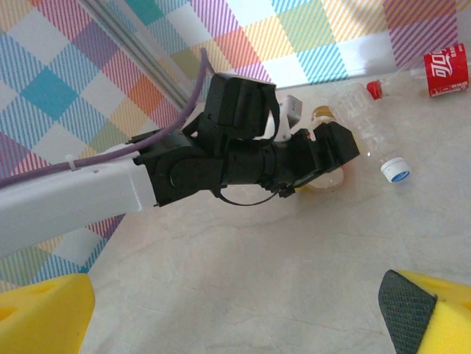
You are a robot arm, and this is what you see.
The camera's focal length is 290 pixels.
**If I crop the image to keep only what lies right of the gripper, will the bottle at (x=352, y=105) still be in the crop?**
yes

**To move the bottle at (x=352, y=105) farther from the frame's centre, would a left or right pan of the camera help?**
left

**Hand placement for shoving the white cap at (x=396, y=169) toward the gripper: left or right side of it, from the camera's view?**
right

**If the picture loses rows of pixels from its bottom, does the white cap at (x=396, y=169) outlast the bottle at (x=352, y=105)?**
no

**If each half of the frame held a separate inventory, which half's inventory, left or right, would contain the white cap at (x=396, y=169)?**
right

